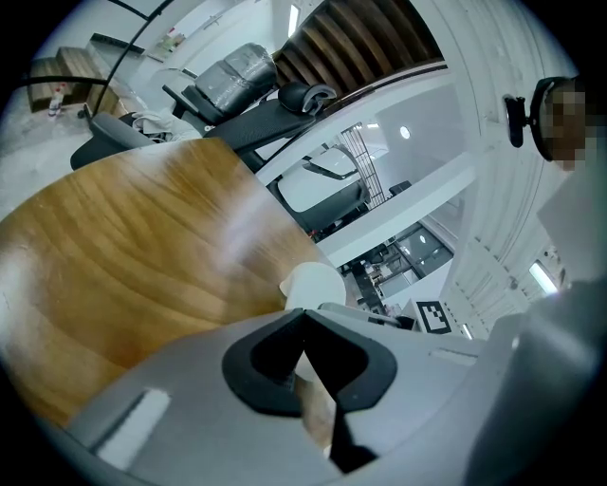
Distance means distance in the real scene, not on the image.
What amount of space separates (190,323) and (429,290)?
623.1 centimetres

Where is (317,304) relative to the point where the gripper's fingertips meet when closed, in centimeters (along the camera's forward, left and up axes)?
(8.1, -1.2, -3.6)

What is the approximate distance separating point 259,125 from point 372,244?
1.21 metres

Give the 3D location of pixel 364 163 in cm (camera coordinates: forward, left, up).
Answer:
(611.6, -298.8, 372.6)

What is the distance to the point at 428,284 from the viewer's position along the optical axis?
4.10 meters

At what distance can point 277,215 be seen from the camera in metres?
0.42

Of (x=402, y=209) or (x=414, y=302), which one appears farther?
(x=402, y=209)

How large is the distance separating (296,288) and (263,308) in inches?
2.19

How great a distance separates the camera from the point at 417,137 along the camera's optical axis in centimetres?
366.2

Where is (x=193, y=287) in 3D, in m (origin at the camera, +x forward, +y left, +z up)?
(0.117, 0.108, -0.046)

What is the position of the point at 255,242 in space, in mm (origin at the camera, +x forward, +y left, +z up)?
(254, 87, -3)

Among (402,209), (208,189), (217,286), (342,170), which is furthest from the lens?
(342,170)

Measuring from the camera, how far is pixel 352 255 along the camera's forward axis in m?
1.28

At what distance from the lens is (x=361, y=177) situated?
132.1 centimetres

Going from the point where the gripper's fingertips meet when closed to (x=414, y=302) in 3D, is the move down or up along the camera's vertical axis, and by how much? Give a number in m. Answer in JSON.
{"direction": "down", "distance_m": 0.029}

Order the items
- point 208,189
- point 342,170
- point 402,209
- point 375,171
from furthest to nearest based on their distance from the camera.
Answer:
1. point 375,171
2. point 342,170
3. point 402,209
4. point 208,189

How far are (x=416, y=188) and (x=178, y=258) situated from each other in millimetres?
1639

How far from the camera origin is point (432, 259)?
4760 mm

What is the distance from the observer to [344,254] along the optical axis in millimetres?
1264

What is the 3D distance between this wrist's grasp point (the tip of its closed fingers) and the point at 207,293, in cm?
10.9

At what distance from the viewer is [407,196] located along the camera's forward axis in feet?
3.67

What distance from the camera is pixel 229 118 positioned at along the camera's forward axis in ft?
4.27

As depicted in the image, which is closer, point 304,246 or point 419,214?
point 304,246

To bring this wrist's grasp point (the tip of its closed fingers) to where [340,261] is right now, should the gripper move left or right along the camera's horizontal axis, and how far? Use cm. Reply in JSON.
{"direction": "right", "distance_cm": 34.0}

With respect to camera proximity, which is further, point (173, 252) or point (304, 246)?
point (304, 246)

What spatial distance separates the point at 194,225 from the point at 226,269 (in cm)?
6.8

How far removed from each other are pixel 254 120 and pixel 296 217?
40.91 inches
